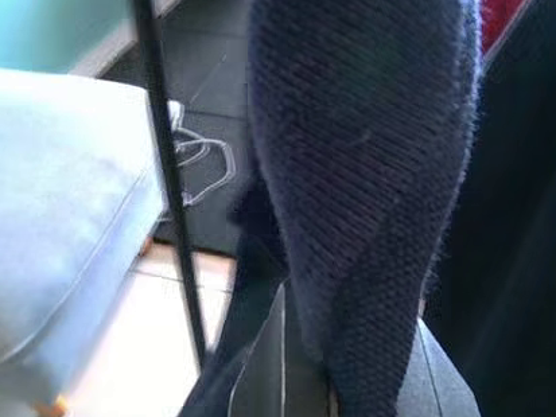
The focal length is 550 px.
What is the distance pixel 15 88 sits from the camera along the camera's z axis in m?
0.94

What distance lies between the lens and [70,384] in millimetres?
932

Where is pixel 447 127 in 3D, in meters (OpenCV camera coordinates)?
(0.019, -0.009, 0.060)

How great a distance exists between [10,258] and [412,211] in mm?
661

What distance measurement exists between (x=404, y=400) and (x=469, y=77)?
0.04 metres

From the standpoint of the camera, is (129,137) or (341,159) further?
(129,137)

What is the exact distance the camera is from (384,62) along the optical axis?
0.189 ft

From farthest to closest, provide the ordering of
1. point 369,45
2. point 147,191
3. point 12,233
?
1. point 147,191
2. point 12,233
3. point 369,45

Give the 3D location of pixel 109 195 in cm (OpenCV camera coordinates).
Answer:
(-23.5, -1.8, 76.8)

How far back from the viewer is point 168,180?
0.46 metres

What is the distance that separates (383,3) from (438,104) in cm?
1.2

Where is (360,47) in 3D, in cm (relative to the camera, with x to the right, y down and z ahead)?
(0.9, -1.7, 5.7)

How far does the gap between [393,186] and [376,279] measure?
11mm

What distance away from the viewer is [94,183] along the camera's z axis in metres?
0.76

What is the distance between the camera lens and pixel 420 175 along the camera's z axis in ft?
0.20

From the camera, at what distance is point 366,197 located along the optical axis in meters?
0.06

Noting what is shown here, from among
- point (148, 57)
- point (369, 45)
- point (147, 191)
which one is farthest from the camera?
point (147, 191)

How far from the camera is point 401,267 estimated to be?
0.06 m

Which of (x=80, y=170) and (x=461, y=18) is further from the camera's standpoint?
(x=80, y=170)

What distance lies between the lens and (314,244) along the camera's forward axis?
6.2 centimetres

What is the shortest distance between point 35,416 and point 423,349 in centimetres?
97.1

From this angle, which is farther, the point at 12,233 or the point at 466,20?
the point at 12,233
